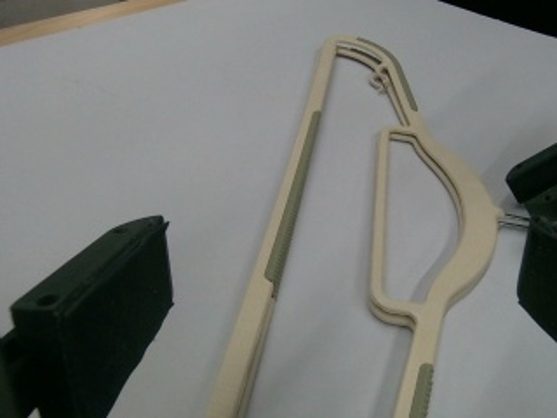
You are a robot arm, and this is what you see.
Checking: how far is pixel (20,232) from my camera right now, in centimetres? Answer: The depth is 21.0 centimetres.
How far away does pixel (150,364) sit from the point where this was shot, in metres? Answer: That's 0.162 metres.
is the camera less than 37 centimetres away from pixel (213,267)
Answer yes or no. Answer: yes
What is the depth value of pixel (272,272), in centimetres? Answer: 19.0 centimetres or so.
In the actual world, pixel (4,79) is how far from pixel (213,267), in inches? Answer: Approximately 10.1 inches.
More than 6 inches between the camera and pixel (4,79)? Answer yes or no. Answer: yes
